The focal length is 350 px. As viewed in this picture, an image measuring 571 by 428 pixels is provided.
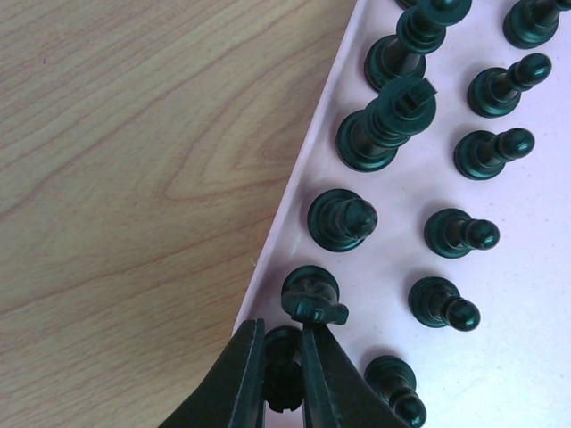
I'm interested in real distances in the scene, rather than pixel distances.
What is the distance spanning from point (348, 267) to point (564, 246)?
0.234ft

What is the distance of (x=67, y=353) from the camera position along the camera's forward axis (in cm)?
11.2

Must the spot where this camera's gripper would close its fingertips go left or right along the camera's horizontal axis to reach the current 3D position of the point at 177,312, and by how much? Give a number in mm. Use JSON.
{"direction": "left", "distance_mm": 34}

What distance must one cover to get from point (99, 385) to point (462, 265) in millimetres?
123

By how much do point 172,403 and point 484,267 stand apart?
0.110 meters

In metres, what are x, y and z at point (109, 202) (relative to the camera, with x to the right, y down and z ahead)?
(-0.057, -0.004, 0.114)

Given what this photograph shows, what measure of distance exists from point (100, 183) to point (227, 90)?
5.2cm

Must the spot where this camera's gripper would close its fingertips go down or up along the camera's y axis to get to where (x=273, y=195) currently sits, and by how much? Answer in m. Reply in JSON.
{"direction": "up", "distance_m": 0.041}

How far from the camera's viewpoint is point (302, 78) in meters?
0.116

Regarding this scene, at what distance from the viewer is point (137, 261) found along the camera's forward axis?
0.113 meters

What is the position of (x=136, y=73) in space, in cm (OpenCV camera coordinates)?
(-4.9, -4.7, 11.5)

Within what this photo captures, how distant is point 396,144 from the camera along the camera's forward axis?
8.7 centimetres

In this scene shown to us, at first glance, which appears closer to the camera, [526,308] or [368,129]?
[368,129]

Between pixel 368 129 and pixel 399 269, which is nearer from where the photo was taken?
pixel 368 129

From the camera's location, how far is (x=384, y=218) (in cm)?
11.2

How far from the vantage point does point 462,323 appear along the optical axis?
89 millimetres

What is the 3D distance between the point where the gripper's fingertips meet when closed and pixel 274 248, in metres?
0.026

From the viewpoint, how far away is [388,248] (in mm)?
111

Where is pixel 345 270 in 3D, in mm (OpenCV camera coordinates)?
(20, 17, 111)

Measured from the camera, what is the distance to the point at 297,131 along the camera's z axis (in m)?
0.115

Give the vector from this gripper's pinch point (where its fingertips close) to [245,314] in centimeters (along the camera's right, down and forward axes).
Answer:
(-1.1, -0.6, 0.4)

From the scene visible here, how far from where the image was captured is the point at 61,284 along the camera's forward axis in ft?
0.369

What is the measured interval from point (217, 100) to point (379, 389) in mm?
104

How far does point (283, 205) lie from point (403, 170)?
0.138 ft

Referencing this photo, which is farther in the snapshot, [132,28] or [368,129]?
[132,28]
